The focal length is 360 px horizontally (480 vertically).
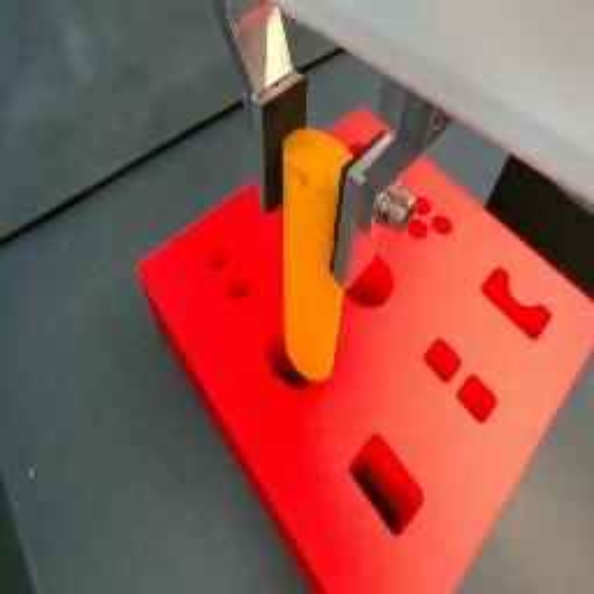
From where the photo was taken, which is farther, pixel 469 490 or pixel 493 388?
pixel 493 388

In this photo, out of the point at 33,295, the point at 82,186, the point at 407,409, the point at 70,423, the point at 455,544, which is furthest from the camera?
the point at 82,186

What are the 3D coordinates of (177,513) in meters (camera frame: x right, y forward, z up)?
(-0.071, 0.226, -0.101)

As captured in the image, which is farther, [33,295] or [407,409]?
[33,295]

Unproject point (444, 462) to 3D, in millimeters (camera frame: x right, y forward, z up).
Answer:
(84, 197, -67)

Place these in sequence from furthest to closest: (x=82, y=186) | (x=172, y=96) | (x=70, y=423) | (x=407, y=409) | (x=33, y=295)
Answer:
(x=172, y=96)
(x=82, y=186)
(x=33, y=295)
(x=70, y=423)
(x=407, y=409)

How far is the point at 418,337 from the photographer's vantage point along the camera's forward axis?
9.09 inches

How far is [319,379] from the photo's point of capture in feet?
0.678

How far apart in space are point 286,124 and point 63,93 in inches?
11.46

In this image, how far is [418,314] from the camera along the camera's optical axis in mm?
239

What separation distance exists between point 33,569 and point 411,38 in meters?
0.273

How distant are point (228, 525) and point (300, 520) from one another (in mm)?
64

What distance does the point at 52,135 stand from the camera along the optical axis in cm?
32.5

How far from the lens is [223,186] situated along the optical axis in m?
0.358

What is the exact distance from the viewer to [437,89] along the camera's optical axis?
7.0cm

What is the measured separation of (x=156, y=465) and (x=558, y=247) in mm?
344

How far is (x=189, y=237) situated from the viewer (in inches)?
10.36

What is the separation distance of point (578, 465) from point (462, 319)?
112 mm

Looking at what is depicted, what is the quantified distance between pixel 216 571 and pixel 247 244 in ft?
0.521

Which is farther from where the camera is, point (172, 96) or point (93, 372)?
point (172, 96)

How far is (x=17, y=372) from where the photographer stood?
26.5cm

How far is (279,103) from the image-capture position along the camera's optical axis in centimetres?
13.2

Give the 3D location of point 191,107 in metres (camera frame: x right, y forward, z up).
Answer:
(-0.105, 0.384, 0.153)
